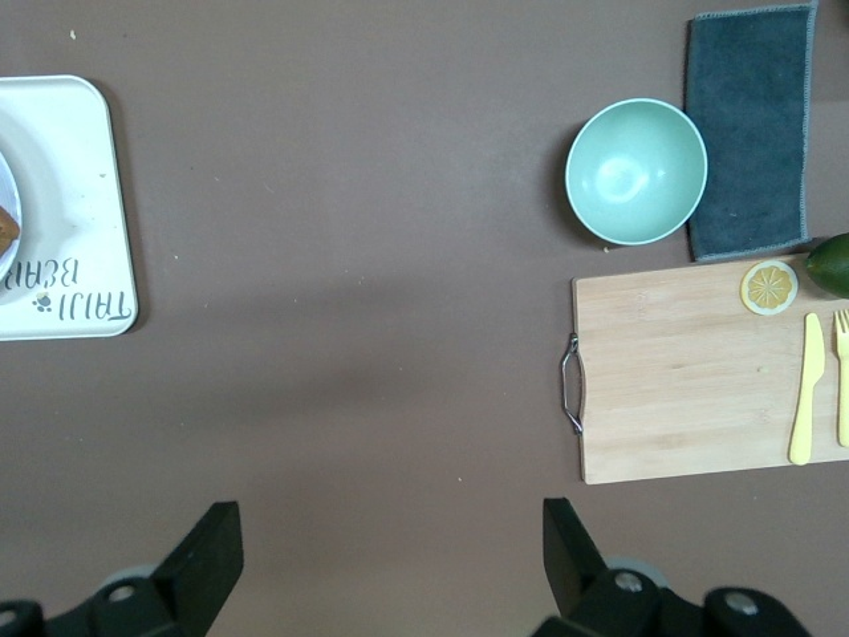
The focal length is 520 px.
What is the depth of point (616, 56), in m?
0.506
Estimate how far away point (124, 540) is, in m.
0.609
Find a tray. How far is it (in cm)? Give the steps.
Location: (69, 288)
Opposite edges: (68, 76), (68, 337)
Size in pixels = 337 - 76 = 261 px
Real size ≈ 27.1 cm
Distance from the camera = focal length * real size / size in pixels = 520 * 27.1 / 261 = 54.0 cm
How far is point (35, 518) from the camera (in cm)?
60.4
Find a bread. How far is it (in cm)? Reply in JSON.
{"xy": [9, 231], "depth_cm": 52.8}
